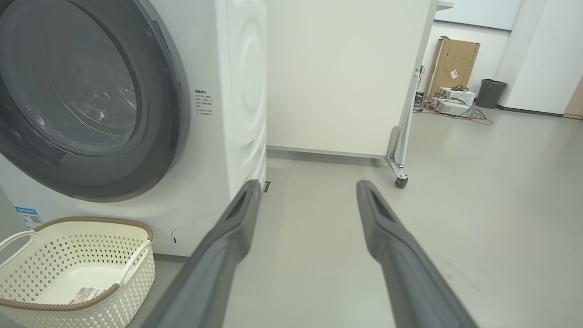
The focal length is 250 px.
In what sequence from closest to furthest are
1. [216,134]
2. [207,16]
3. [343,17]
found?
[207,16]
[216,134]
[343,17]

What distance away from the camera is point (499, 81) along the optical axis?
10.567 feet

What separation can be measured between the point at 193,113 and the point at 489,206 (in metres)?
1.203

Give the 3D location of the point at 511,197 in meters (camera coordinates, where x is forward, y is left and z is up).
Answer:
(1.078, -1.034, -0.154)

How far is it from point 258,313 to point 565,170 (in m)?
1.991

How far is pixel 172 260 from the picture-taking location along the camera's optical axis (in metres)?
0.676

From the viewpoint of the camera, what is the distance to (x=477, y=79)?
3.452m

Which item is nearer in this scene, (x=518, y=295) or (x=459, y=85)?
(x=518, y=295)

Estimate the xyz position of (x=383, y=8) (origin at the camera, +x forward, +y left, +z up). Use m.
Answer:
(0.947, -0.349, 0.588)

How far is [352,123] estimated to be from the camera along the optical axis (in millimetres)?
1153

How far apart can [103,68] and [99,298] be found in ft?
1.373

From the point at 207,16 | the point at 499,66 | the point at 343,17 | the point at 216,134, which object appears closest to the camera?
the point at 207,16

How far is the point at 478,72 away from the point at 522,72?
0.662 m

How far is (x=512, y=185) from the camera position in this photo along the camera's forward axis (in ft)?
3.890

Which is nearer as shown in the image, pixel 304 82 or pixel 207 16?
pixel 207 16

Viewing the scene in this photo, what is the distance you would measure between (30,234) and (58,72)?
37.5 centimetres

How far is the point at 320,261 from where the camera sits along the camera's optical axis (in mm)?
703

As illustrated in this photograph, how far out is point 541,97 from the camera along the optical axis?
2806 mm

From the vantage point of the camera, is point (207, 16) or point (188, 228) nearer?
point (207, 16)

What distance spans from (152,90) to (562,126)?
3.805 m

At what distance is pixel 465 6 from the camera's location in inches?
122.53

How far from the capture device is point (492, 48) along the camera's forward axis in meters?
3.246

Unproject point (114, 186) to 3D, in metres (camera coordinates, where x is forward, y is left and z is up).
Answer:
(0.499, 0.363, -0.047)
